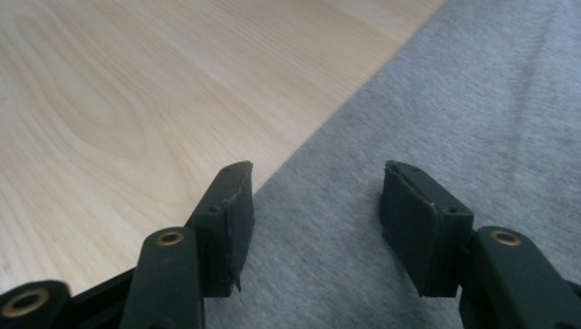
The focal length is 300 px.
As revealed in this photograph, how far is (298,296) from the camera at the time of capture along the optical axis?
8.4 cm

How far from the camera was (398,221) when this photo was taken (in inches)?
3.35

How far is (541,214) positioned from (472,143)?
0.104ft

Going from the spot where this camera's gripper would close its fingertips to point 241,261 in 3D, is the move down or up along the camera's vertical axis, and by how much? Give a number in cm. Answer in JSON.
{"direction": "down", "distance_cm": 2.0}

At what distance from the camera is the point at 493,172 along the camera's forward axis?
0.102m

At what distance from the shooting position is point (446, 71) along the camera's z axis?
0.148 meters

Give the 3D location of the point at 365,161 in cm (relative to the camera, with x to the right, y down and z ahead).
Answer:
(2.7, -0.1, 10.7)

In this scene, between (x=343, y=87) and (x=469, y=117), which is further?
(x=343, y=87)

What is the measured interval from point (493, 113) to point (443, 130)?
26 millimetres

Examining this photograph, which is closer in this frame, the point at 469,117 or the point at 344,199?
the point at 344,199

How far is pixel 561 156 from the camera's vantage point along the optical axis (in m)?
0.106

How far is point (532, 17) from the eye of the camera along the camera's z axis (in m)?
0.164

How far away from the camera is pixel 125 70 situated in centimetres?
14.9

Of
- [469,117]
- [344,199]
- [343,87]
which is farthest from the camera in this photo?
[343,87]

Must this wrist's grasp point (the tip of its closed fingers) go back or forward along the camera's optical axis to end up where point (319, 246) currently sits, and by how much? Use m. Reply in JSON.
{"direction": "back", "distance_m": 0.022}

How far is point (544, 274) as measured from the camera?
0.178 feet

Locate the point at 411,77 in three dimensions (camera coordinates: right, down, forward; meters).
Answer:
(0.060, -0.043, 0.146)

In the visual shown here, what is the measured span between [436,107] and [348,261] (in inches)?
3.19

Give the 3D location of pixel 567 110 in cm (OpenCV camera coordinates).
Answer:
(12.7, -2.5, 13.5)

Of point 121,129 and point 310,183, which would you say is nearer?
point 310,183

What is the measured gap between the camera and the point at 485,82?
144 mm

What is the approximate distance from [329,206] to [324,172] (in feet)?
0.044

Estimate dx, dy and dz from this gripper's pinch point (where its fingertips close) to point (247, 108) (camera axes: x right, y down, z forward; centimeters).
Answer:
(-2.8, -3.2, 2.5)

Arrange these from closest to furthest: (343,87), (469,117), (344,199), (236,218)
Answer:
1. (236,218)
2. (344,199)
3. (469,117)
4. (343,87)

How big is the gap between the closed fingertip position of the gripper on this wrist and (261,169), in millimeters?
22

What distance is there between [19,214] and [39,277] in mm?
28

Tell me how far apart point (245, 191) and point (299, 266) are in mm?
27
